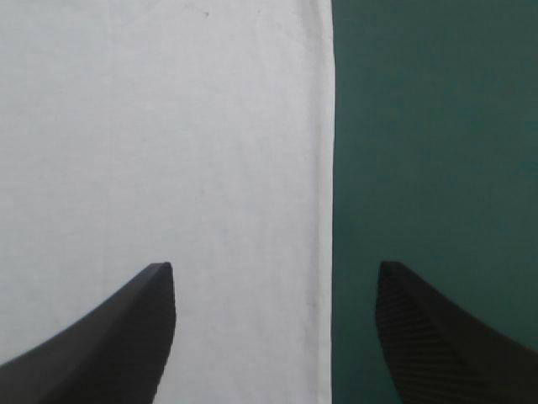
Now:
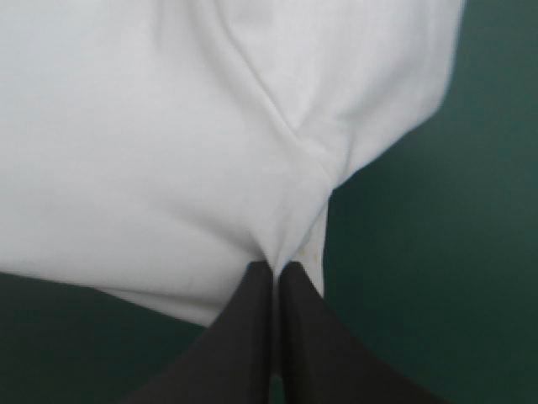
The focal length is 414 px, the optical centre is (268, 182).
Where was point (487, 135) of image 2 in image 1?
[374, 200]
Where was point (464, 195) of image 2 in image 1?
[367, 238]
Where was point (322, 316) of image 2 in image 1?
on the gripper
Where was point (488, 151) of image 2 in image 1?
[377, 209]
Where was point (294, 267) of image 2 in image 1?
on the gripper
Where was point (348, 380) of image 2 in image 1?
on the gripper
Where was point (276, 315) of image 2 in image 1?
on the gripper
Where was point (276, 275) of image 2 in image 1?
on the gripper
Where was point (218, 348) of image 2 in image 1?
on the gripper
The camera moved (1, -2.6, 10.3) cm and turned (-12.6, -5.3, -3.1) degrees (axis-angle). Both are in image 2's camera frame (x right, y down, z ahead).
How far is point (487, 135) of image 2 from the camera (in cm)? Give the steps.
Match in image 1: (374, 200)
Lens distortion: small
With the camera's turn undone = (374, 200) rotated by (12.6, 5.3, 3.1) degrees = (419, 114)
Parallax in x = 419 − 487 = -68 px
Pixels from centre = 419 − 268 = 151 px
Depth = (focal length × move right − pixels from centre × move ahead) / parallax = (414 × 1 − 151 × 10.3) / (-68) = (414 − 1555.3) / (-68) = -1141.3 / (-68) = 16.8 cm
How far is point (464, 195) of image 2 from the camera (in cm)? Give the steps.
Match in image 1: (367, 238)
Lens distortion: small
With the camera's turn undone = (367, 238) rotated by (12.6, 5.3, 3.1) degrees = (407, 153)
Parallax in x = 407 − 464 = -57 px
Pixels from centre = 407 − 268 = 139 px
Depth = (focal length × move right − pixels from centre × move ahead) / parallax = (414 × 1 − 139 × 10.3) / (-57) = (414 − 1431.7) / (-57) = -1017.7 / (-57) = 17.9 cm
